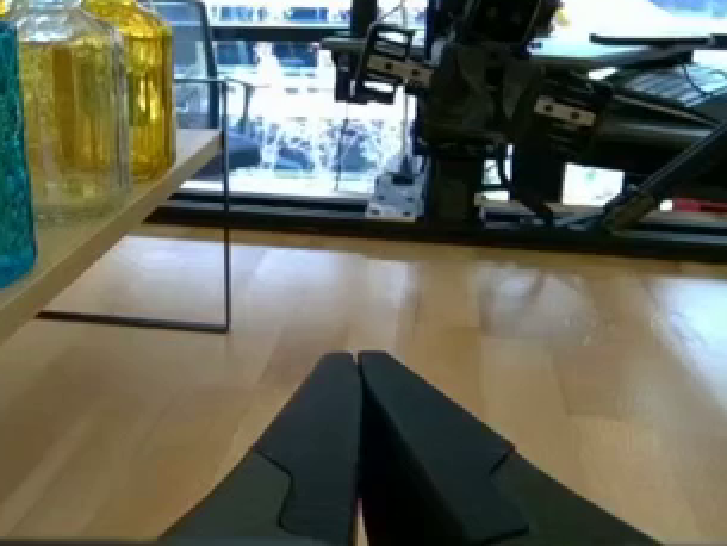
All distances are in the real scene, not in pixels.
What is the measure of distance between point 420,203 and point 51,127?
47.9 centimetres

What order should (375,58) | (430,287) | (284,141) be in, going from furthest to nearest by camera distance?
(284,141)
(430,287)
(375,58)

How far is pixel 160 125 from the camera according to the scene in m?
0.431

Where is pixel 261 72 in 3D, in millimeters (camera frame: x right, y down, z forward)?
(-253, -487, 1847)

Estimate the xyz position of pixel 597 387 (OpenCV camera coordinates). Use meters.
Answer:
(0.144, 0.071, 0.505)

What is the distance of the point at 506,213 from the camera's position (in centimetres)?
79.0

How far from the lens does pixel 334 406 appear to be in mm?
86

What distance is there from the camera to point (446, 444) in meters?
0.078

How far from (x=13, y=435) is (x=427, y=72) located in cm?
37.9

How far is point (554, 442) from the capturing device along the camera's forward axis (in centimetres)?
44.3

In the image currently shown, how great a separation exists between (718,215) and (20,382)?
693 mm

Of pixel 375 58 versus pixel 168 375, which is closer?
pixel 168 375

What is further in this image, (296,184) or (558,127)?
(296,184)

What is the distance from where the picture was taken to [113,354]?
20.03 inches

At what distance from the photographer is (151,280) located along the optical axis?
63.5 centimetres

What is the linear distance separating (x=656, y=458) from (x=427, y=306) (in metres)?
0.218

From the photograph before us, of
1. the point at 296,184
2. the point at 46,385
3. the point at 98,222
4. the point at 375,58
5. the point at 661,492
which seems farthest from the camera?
the point at 296,184

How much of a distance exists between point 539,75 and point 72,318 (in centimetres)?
38.1

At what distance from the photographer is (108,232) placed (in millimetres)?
336

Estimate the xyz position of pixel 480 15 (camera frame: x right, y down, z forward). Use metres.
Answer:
(0.083, -0.186, 0.565)

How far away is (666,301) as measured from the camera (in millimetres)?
646

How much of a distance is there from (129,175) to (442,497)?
0.339 metres

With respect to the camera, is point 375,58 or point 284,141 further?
point 284,141
